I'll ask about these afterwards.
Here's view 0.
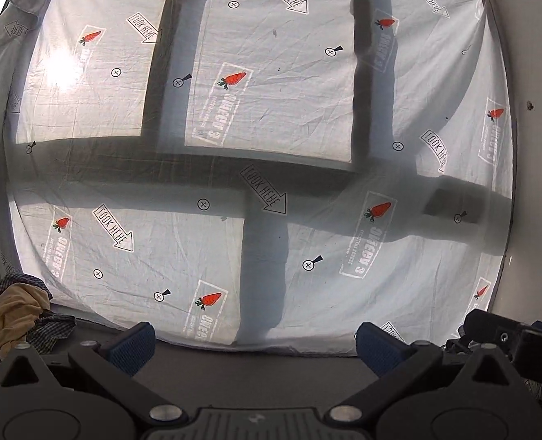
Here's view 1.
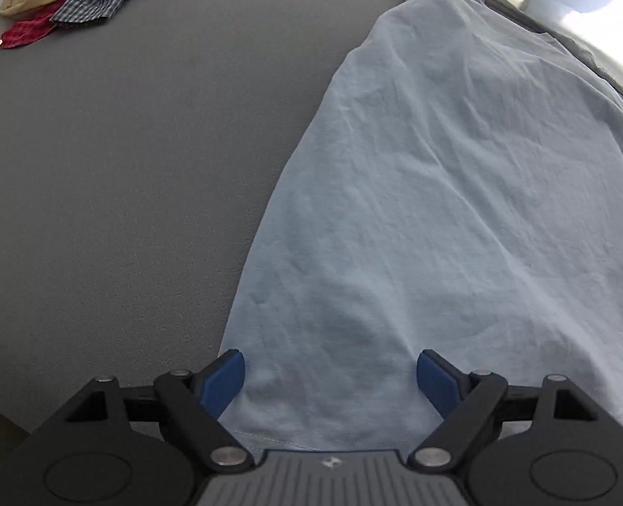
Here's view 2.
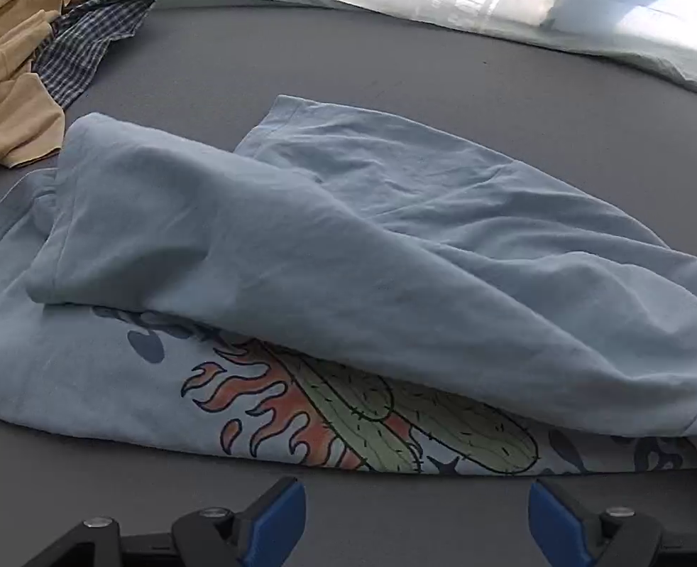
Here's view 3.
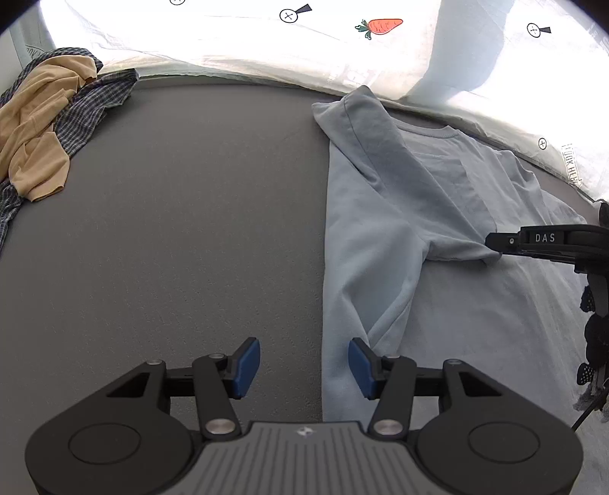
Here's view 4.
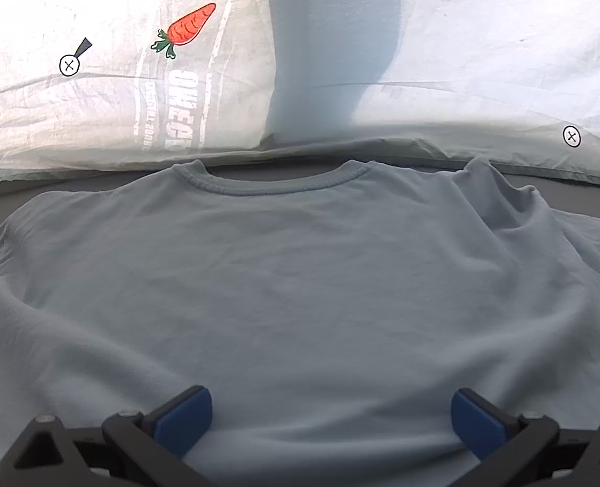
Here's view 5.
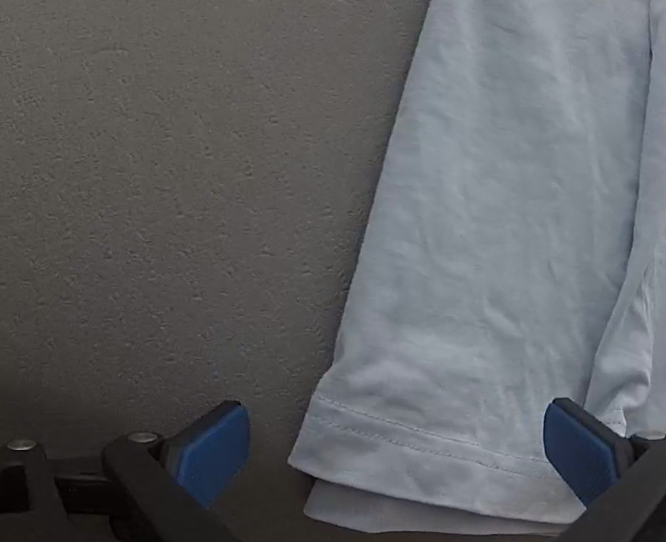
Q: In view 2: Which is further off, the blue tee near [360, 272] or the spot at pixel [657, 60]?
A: the spot at pixel [657, 60]
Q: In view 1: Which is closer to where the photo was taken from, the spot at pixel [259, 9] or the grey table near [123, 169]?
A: the grey table near [123, 169]
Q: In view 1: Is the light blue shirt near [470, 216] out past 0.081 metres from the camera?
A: yes
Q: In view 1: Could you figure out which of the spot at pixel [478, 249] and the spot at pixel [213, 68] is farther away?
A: the spot at pixel [213, 68]
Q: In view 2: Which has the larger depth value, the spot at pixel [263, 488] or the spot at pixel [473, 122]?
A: the spot at pixel [473, 122]
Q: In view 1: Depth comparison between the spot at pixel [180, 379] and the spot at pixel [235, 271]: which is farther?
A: the spot at pixel [235, 271]
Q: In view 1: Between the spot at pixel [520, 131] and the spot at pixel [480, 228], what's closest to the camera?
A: the spot at pixel [480, 228]
